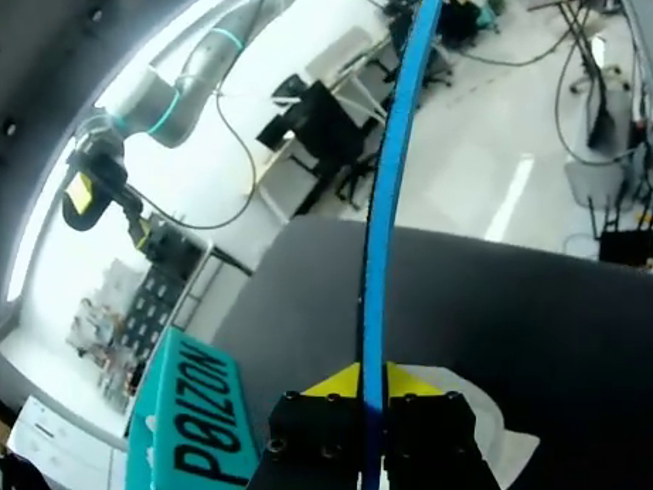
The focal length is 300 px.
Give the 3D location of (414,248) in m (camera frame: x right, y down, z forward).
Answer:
(0.109, 0.004, 0.360)

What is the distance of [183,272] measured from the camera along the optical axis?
7.952 feet

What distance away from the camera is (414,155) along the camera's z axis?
7.252 ft

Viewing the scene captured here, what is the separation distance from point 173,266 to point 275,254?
6.618ft

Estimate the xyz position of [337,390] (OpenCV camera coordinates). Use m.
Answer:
(0.003, 0.052, 0.099)

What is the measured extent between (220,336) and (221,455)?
499 millimetres

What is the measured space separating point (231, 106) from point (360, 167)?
58.45 inches

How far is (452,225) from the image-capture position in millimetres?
1441

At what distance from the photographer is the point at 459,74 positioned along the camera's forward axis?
8.305 ft

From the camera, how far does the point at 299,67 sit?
2.890 meters

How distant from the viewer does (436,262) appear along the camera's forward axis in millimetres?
314

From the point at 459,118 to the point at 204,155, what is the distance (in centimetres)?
232.2

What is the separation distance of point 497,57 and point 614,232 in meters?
2.511

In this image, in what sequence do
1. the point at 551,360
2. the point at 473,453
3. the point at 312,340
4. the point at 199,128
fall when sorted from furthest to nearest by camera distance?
1. the point at 199,128
2. the point at 312,340
3. the point at 551,360
4. the point at 473,453

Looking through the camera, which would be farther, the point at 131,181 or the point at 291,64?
the point at 291,64

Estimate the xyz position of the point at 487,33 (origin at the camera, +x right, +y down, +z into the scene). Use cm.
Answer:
(192.0, -278.4, 271.3)

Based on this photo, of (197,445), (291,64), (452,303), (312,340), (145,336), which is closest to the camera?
(452,303)

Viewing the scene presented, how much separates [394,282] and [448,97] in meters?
2.705

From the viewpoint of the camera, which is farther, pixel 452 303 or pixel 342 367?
pixel 342 367

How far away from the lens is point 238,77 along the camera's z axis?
105.16 inches

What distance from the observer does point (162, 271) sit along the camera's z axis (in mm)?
2342

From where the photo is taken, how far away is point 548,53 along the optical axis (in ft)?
5.156

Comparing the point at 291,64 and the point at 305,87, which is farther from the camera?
the point at 291,64
